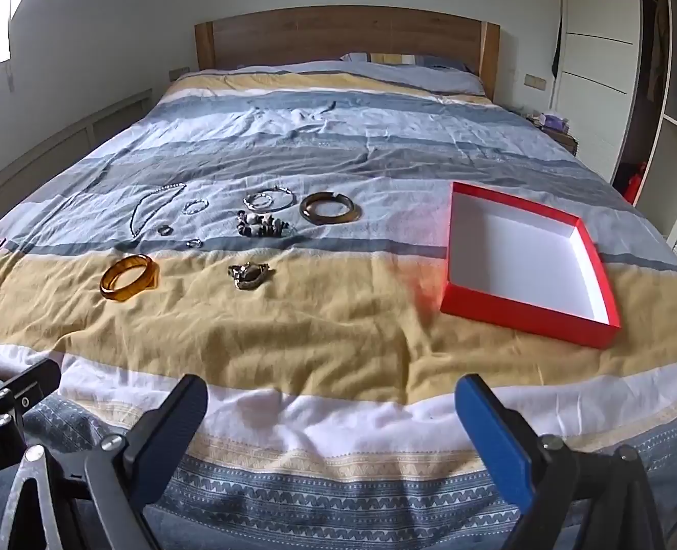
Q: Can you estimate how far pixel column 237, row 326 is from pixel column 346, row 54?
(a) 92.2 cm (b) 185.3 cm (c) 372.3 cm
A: b
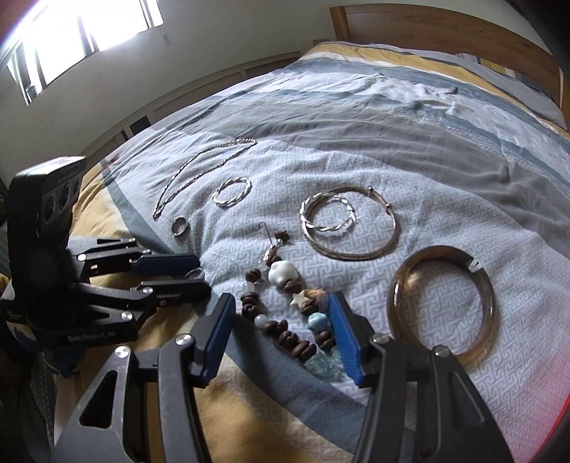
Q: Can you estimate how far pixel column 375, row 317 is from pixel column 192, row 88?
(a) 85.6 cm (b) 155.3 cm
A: b
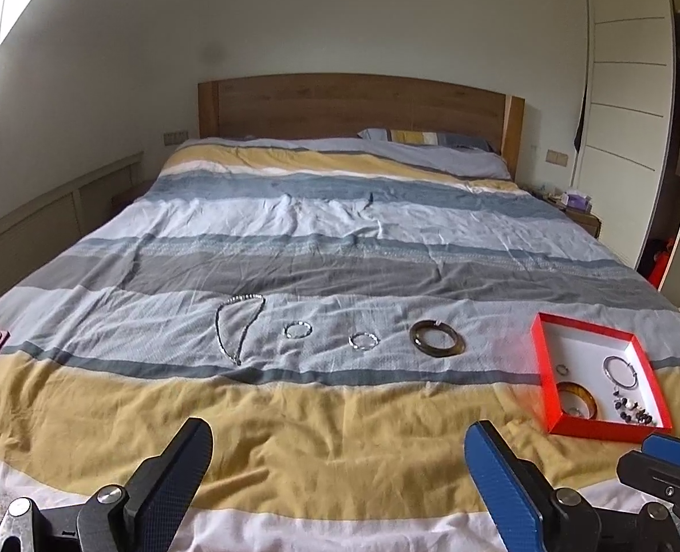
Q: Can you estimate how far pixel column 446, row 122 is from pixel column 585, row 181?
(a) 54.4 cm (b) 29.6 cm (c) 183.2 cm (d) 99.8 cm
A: d
